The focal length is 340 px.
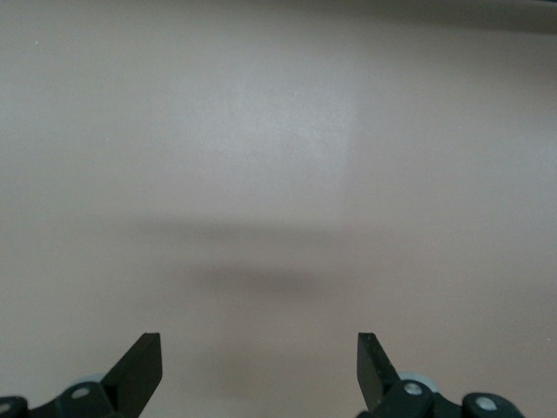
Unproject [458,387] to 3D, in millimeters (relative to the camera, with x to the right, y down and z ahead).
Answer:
(325, 320, 613)

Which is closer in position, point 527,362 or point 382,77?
point 382,77

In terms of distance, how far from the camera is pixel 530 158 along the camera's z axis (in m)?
0.565

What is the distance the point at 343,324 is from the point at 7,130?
0.626m

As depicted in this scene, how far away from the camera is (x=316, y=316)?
58.1 centimetres

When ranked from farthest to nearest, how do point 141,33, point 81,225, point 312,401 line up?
point 312,401
point 81,225
point 141,33

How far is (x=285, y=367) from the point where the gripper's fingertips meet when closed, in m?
0.476

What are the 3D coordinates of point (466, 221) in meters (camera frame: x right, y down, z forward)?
(0.318, 0.015, 0.573)

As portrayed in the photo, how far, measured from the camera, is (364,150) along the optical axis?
21.62 inches

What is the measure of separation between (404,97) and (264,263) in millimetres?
353

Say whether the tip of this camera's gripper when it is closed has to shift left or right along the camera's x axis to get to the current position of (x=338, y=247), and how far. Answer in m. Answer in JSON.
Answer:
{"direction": "right", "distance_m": 0.107}

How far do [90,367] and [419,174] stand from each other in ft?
2.121

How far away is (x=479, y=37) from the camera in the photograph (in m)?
0.533

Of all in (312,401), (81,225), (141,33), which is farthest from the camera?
(312,401)

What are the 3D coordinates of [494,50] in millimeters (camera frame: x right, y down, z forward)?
(343, -261, 537)

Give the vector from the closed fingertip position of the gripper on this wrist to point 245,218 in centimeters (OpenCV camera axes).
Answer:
(-4.8, -5.3, 39.0)

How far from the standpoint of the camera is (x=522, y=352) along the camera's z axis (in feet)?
2.003

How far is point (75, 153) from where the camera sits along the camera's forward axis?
52.8cm

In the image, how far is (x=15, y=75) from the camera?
50.8 cm

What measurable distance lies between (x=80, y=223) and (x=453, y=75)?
649mm

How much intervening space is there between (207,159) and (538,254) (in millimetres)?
593

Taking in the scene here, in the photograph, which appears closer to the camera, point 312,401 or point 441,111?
point 441,111

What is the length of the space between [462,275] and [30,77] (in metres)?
0.771

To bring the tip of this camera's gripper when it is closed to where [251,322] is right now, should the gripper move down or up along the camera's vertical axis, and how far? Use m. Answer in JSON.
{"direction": "down", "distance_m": 0.126}

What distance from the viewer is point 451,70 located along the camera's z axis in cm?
53.8

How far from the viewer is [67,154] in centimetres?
52.7
